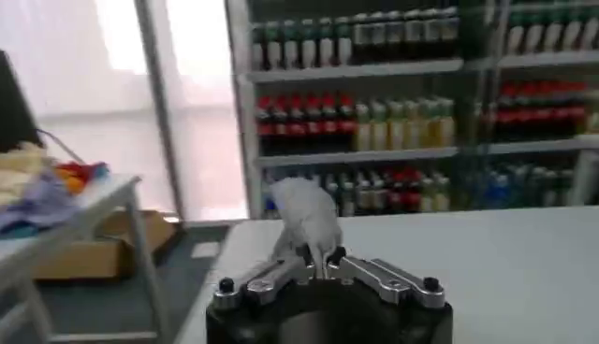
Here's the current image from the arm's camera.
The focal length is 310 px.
distance from camera to point column 103, row 124 ... 2.07 meters
farther-by point column 273, row 119 vs point column 85, row 185 ... 0.42 meters
spatial distance point column 546, row 102 to point column 228, row 175 ... 1.77 meters
measured depth of point column 20, row 189 ... 0.71 meters
